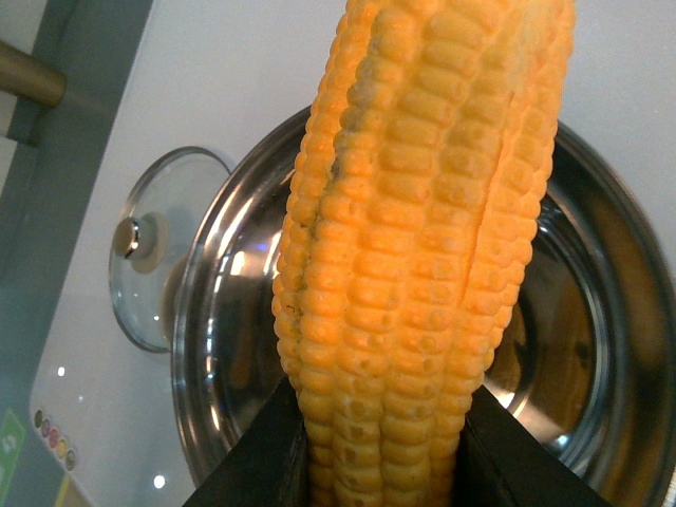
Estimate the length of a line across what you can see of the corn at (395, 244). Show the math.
Physical size ≈ 4.4 cm
Edge pixels: (283, 223), (525, 269)
Size in the image = √((525 − 283)² + (269 − 223)²) = 246 px
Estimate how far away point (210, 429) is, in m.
0.242
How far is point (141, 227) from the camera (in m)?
0.459
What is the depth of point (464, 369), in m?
0.070
